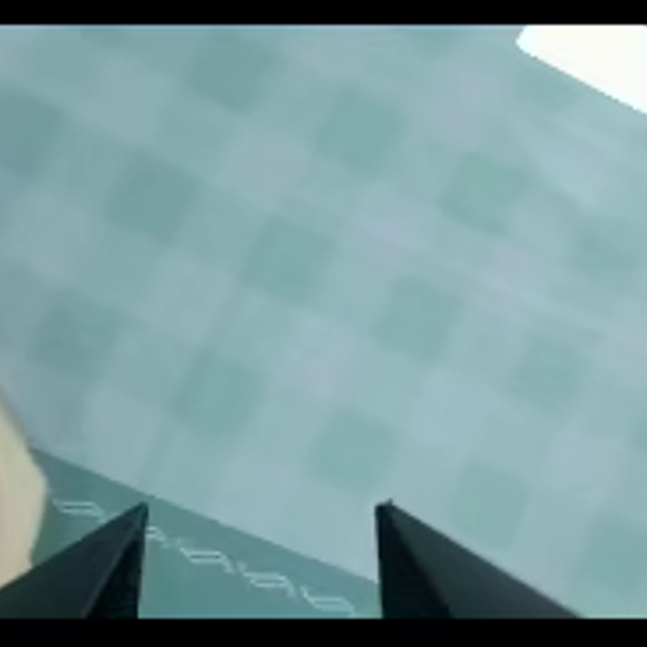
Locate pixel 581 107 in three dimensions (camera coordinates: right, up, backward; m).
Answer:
(0.140, 0.117, -0.465)

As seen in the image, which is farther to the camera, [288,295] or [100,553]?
[288,295]

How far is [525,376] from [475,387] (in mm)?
28

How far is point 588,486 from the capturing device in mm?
447

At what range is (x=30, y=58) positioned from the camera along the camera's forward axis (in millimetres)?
409

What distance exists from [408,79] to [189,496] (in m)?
0.249

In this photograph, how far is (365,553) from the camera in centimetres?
41.8

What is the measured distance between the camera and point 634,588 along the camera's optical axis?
17.60 inches

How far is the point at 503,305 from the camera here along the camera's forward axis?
0.447m

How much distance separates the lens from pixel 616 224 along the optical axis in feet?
1.521

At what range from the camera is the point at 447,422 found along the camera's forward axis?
43.4cm

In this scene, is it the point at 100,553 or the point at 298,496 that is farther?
the point at 298,496

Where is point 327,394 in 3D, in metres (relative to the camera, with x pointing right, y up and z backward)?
(0.002, -0.037, -0.422)

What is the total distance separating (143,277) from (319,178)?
0.107 meters

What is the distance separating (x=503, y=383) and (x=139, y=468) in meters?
0.198

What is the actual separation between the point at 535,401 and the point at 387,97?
0.181 m

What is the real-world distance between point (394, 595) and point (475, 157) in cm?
31.7

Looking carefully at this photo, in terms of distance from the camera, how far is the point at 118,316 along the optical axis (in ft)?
1.328

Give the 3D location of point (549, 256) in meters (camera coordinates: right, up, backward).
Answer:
(0.122, 0.036, -0.455)

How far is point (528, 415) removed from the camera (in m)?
0.444

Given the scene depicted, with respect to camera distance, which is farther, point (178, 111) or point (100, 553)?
point (178, 111)
